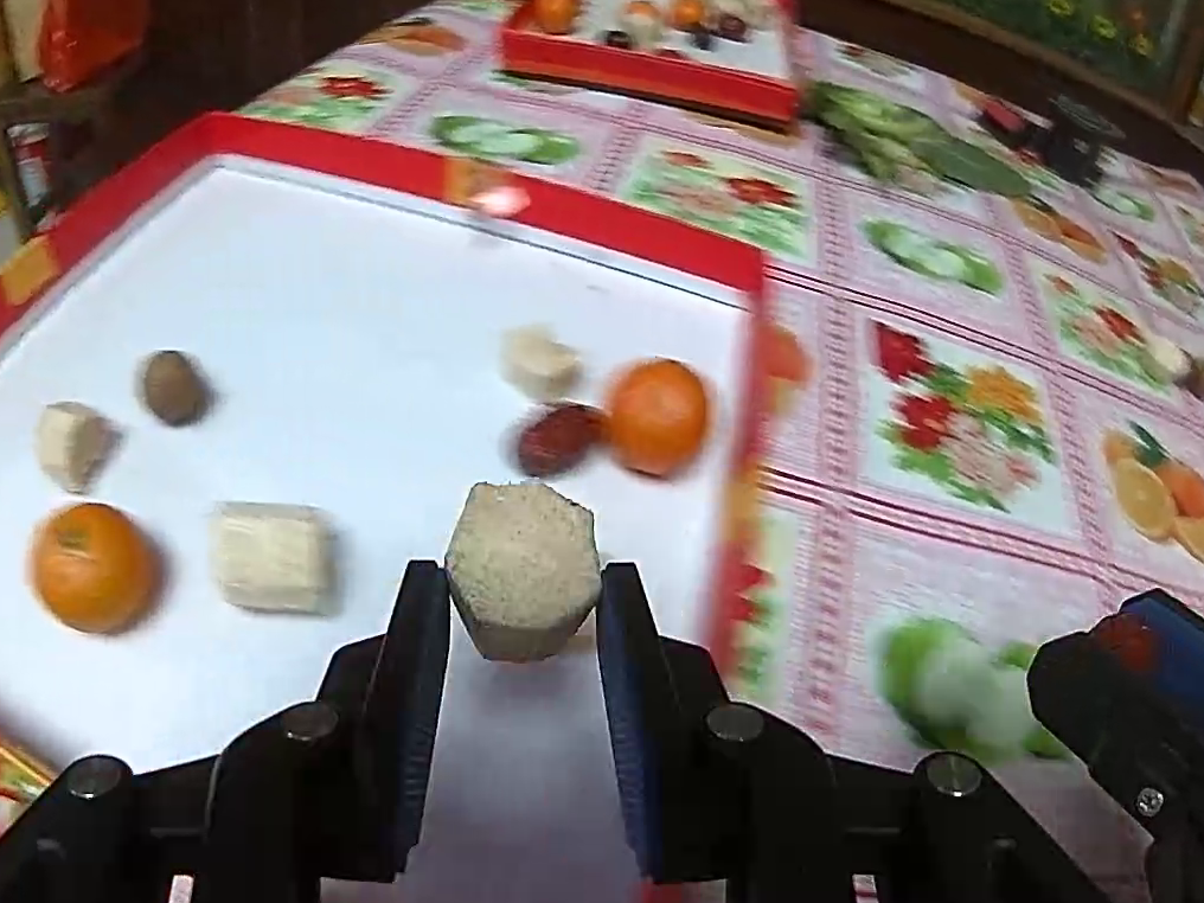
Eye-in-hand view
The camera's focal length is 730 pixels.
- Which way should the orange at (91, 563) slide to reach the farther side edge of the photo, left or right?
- right
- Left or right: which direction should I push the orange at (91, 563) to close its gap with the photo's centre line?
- right
